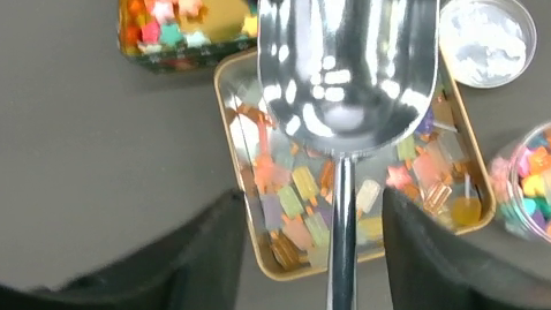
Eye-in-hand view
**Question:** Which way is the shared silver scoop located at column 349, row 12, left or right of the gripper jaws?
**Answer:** right

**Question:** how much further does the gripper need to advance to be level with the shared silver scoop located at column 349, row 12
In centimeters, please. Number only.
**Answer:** 4.8

